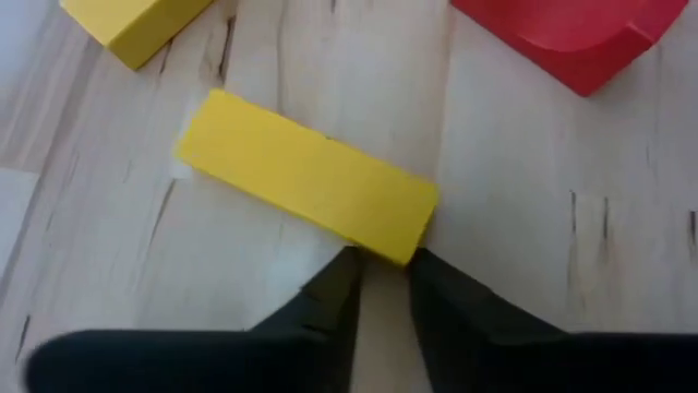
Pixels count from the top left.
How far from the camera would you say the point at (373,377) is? About 8.7 cm.
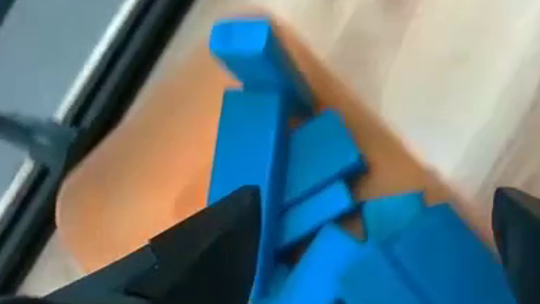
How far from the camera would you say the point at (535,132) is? About 20.5 cm.
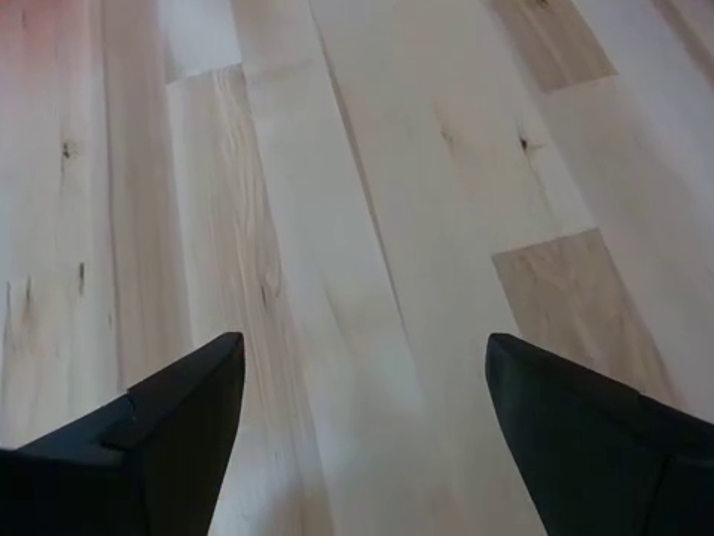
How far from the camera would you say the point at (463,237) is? About 21.1 cm.
